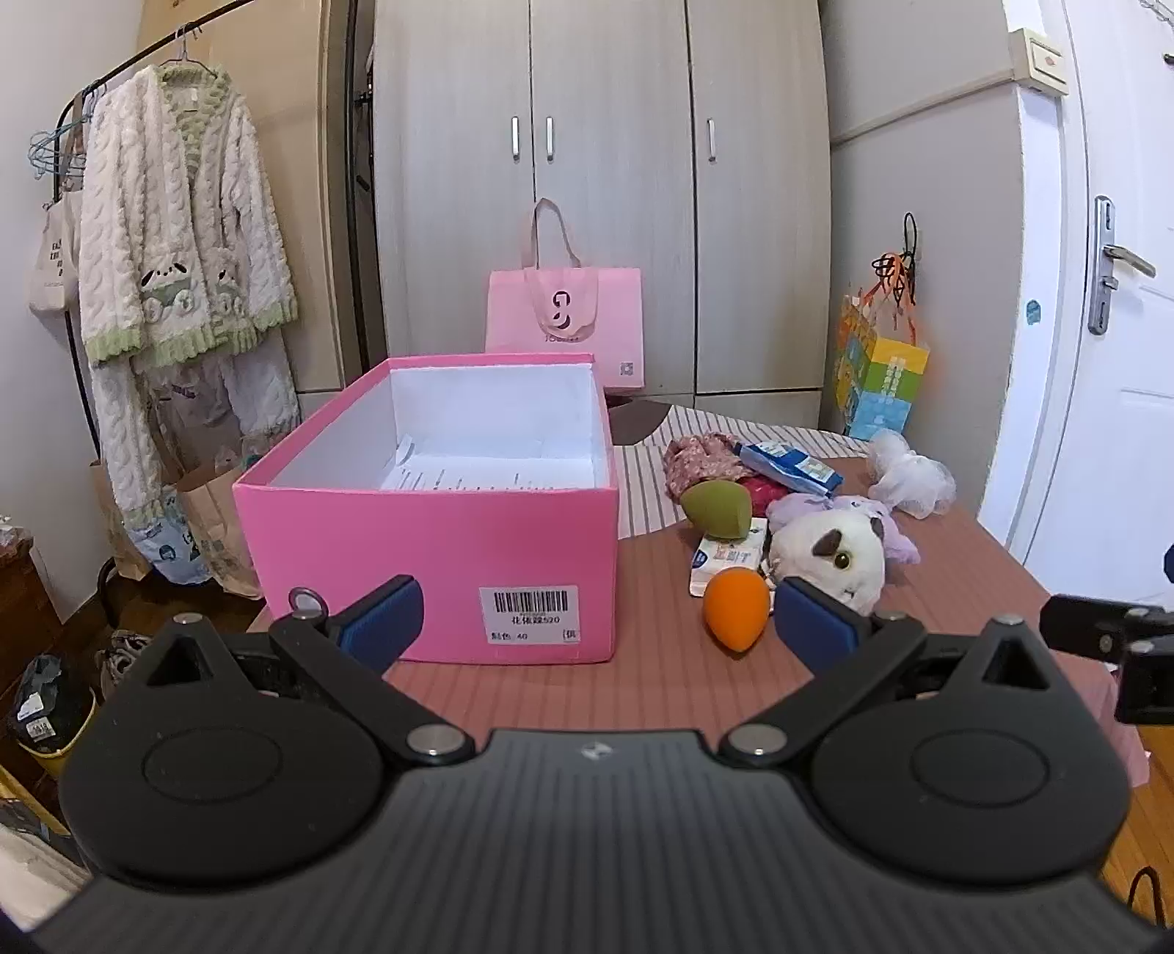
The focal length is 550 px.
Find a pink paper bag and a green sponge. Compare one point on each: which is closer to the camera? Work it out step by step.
Pink paper bag: at (540, 310), depth: about 107.5 cm
Green sponge: at (719, 508), depth: about 36.5 cm
Depths: 36.5 < 107.5
Answer: green sponge
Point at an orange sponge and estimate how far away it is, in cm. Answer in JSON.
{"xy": [735, 604], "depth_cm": 29.0}
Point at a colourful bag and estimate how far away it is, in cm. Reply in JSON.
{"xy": [878, 372], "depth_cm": 84.2}
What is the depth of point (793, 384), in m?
1.296
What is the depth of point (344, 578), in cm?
26.3
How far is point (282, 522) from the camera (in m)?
0.248
